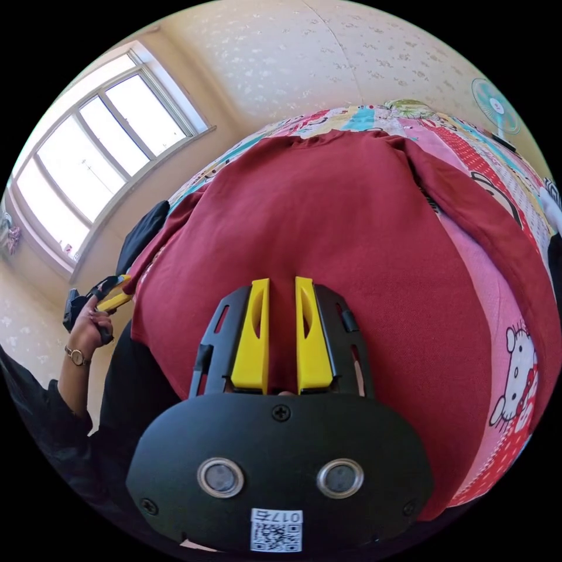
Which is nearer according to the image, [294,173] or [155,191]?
[294,173]

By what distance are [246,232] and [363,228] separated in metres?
0.14

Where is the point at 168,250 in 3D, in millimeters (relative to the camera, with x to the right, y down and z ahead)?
(-222, -71, 277)

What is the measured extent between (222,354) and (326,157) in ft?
1.23

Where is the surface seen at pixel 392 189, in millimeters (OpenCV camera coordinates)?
(138, -120, 154)

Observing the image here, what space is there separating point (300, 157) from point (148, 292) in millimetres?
423

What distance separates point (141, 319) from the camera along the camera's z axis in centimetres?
22.2

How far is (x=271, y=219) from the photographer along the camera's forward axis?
0.20 meters

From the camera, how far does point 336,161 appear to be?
9.62 inches

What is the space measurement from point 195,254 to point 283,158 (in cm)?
31.3

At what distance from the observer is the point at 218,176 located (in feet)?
1.09

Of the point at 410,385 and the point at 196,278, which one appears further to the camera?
the point at 196,278

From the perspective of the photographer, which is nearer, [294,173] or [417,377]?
[417,377]

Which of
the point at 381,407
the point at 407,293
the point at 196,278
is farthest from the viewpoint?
the point at 196,278

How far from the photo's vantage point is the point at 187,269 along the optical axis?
8.42 inches

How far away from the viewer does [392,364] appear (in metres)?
0.09

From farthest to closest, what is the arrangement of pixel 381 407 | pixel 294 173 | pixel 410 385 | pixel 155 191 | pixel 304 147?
1. pixel 155 191
2. pixel 304 147
3. pixel 294 173
4. pixel 410 385
5. pixel 381 407

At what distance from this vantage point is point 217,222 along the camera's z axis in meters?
0.24

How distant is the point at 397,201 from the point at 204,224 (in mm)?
296

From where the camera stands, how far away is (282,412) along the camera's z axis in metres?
0.05

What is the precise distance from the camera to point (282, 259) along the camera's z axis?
0.17 metres

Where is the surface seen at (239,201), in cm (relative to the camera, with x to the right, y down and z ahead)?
(-7.4, -15.0, 26.1)

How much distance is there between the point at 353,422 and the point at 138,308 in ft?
1.15
